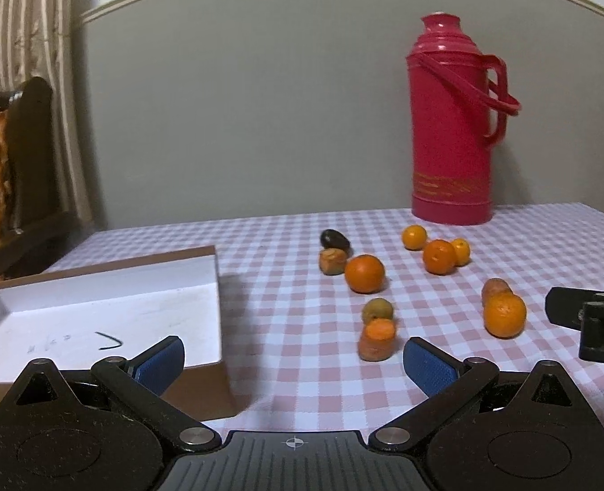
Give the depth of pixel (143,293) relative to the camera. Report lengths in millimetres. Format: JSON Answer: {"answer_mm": 346}
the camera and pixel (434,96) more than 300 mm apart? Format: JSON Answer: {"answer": true}
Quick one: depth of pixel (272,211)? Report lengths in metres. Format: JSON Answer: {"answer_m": 0.661}
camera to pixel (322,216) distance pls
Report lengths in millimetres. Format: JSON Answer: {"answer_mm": 597}
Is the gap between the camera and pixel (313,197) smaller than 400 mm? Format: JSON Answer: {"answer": false}
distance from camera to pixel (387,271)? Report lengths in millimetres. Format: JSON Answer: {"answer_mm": 367}
